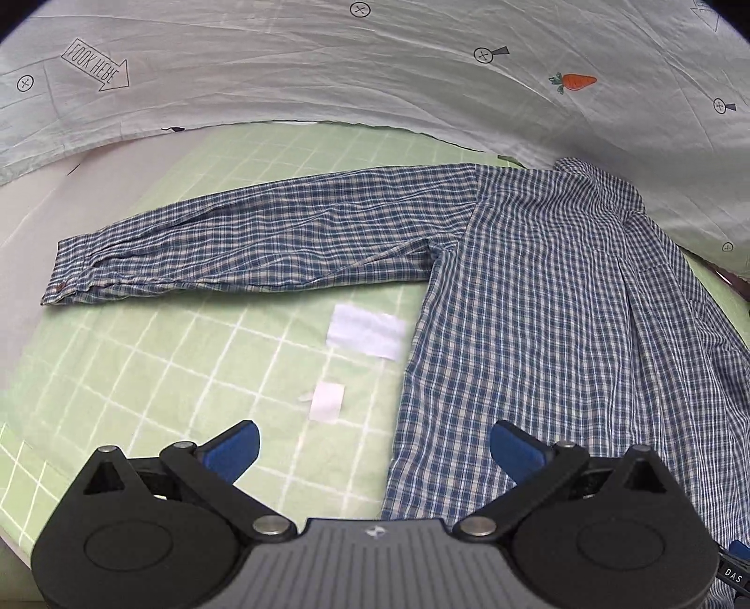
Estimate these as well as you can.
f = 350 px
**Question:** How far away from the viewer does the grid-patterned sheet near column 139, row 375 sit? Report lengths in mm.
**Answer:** 217

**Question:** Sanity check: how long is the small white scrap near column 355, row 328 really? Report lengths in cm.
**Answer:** 5.7

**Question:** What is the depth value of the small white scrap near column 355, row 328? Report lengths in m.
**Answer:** 0.266

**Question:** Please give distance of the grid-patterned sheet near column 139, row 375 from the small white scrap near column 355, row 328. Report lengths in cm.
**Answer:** 17.2

